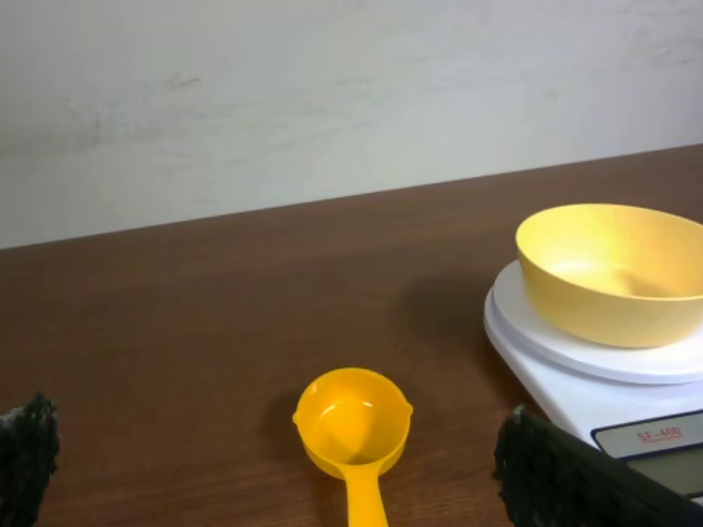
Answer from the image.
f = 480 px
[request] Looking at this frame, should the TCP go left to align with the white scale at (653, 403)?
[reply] no
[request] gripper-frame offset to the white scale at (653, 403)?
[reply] 0.209 meters right, 0.115 meters down, 0.134 meters forward
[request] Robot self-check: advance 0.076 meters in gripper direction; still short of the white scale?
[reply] yes
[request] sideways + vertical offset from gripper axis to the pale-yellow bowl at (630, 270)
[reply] 0.247 meters right, 0.080 meters down
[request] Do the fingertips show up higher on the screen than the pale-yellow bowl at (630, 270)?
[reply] no
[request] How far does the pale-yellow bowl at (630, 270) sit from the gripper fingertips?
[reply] 0.347 meters
